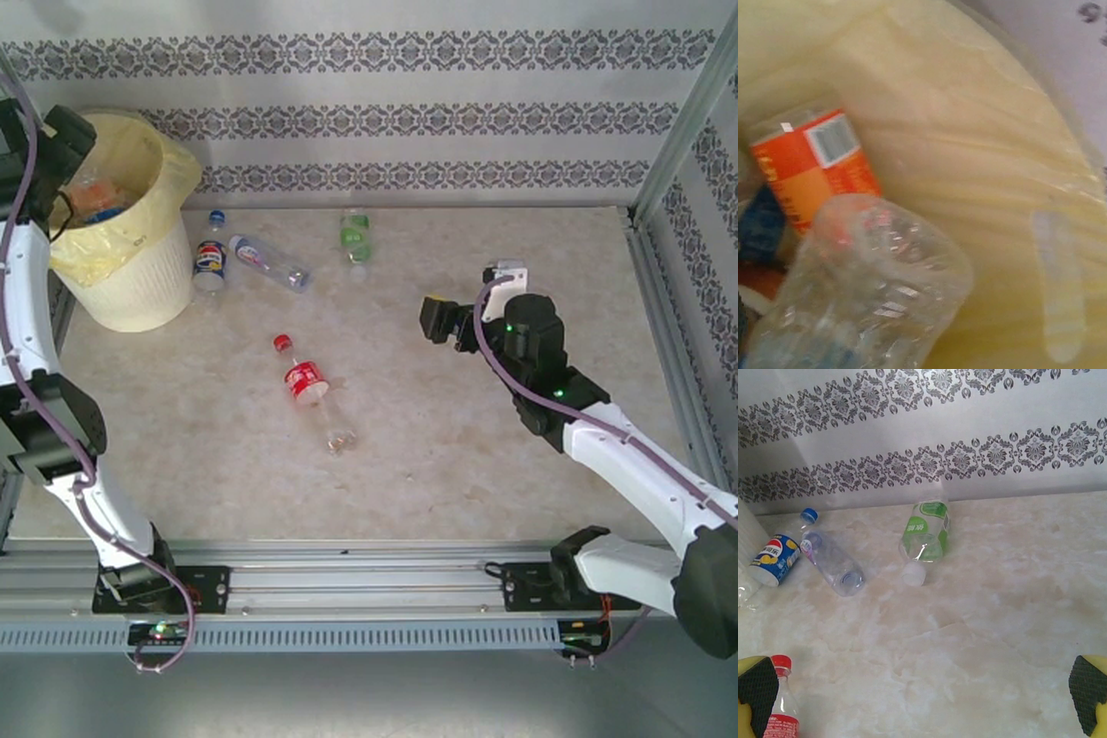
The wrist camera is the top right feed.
Operator: How far to the side of the end effector does the bin located at (980,148) lie? No need to be exact. Reply in plain English.
Robot: Maybe 10 millimeters right.
Operator: Where does the orange-labelled bottle located at (813,165) sit laterally compared with the fingertips? No need to be exact. Reply in plain English.
Robot: My estimate is 85 millimeters left.
Operator: find the forward offset of the orange-labelled bottle located at (813,165) from the fingertips along the approach axis
No need to be exact. Reply in plain English.
Robot: 154 millimeters.
Operator: What is the forward (approach-axis) distance from the jaw tips to the bin located at (980,148)? No need to be exact. Reply in plain English.
Robot: 180 millimeters more.
